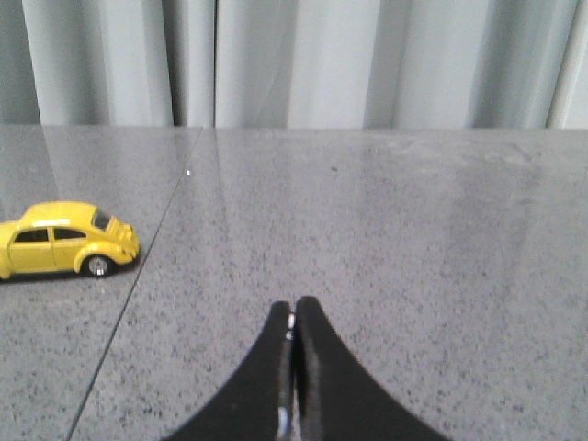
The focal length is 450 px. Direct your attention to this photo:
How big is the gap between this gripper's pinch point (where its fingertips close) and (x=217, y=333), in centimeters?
14.2

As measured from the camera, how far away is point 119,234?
0.301m

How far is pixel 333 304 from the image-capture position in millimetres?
272

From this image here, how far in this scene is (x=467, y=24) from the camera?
2.084 ft

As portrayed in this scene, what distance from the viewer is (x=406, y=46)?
0.662m

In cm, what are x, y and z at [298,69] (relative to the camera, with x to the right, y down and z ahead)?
(1.0, -20.6, 66.4)

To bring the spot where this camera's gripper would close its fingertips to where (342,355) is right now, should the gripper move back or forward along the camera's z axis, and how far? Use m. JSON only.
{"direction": "back", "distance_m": 0.032}

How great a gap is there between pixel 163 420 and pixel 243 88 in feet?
1.725

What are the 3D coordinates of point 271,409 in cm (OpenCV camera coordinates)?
(-0.3, 3.0, 6.8)

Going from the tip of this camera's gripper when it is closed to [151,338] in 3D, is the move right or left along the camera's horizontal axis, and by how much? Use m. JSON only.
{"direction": "left", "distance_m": 0.077}

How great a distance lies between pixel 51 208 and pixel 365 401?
28.6cm

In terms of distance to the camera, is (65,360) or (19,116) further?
(19,116)

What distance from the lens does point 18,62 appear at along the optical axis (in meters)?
0.634

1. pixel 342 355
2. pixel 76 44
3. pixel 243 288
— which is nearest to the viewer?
pixel 342 355

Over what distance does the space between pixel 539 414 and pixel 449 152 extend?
1.386 feet

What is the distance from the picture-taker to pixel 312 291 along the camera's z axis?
28.5cm

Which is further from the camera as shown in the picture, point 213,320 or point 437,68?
point 437,68

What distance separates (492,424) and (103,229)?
0.243 meters

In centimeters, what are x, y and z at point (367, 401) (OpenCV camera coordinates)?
(1.2, 2.9, 7.0)

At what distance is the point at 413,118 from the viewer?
0.701m

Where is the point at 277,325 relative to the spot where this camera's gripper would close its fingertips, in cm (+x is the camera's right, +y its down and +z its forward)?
(-0.6, -0.7, -2.0)

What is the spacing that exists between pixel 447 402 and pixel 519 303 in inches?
4.11

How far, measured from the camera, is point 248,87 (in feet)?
2.140

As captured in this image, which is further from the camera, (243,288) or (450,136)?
(450,136)

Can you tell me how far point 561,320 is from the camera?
26.5cm

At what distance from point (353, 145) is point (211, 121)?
0.213 metres

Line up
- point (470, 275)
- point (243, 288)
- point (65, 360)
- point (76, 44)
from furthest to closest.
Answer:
1. point (76, 44)
2. point (470, 275)
3. point (243, 288)
4. point (65, 360)
